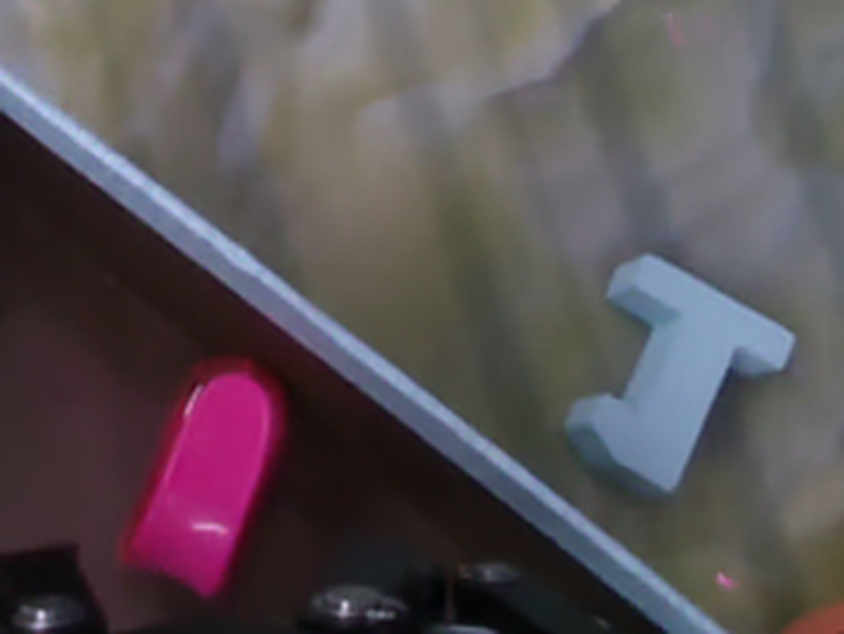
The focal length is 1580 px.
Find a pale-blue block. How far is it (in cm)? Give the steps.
Location: (681, 373)
Edges: (614, 472), (717, 289)
Apparent span = √((717 - 614)² + (472 - 289)²) = 210 px
True span ≈ 4.2 cm
Depth = focal length · true span / apparent span = 1580 · 4.2 / 210 = 31.6 cm
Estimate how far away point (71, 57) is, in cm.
31.8
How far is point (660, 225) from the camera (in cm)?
32.6
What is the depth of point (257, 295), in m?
0.25
